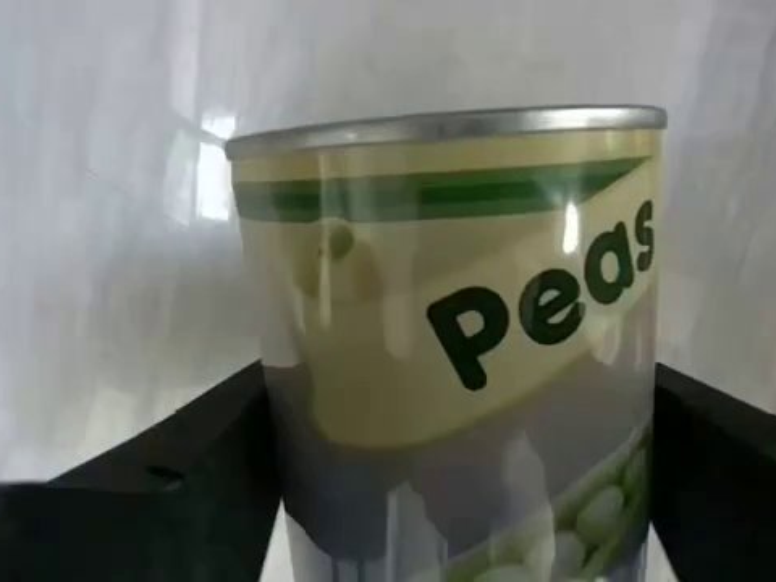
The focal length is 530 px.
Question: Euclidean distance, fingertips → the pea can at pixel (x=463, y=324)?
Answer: ~47 millimetres.

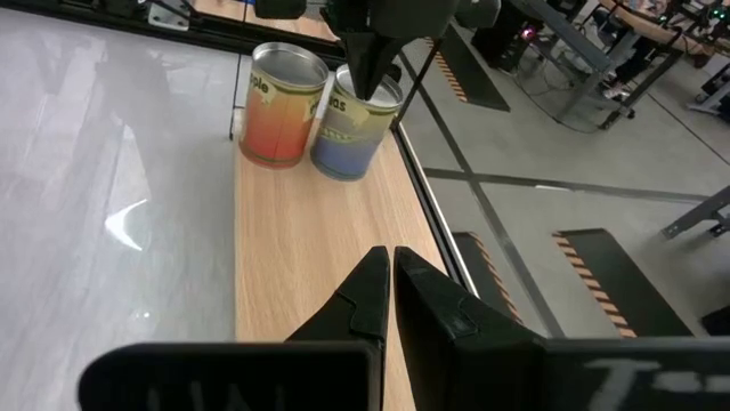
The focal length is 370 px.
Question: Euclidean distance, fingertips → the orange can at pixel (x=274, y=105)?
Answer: ~247 millimetres.

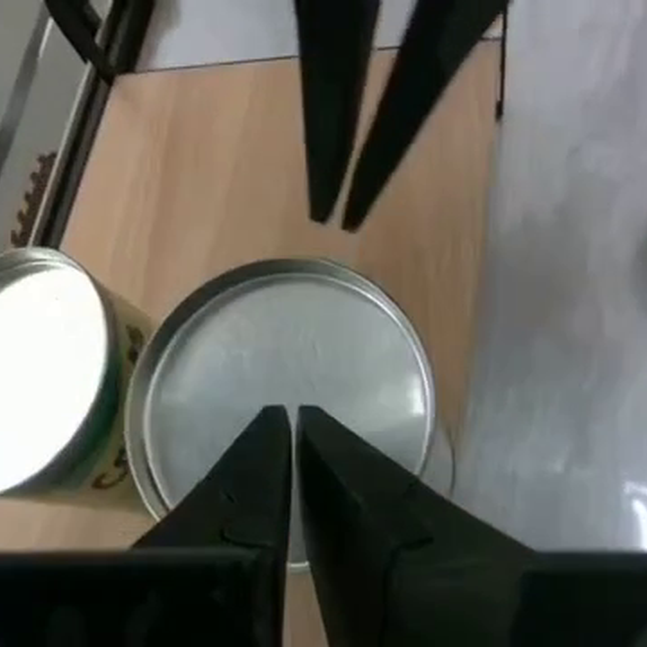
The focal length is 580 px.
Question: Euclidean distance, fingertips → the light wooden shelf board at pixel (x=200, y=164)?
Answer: ~195 millimetres.

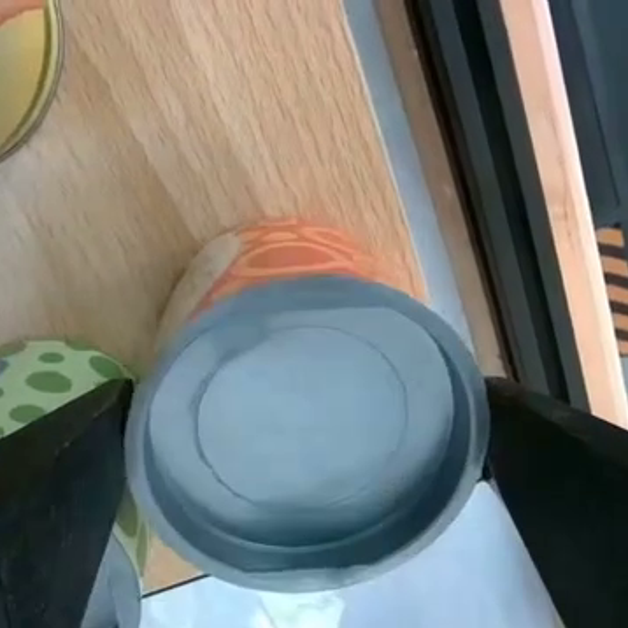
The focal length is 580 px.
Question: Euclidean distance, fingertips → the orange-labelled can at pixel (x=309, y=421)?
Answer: ~3 millimetres.

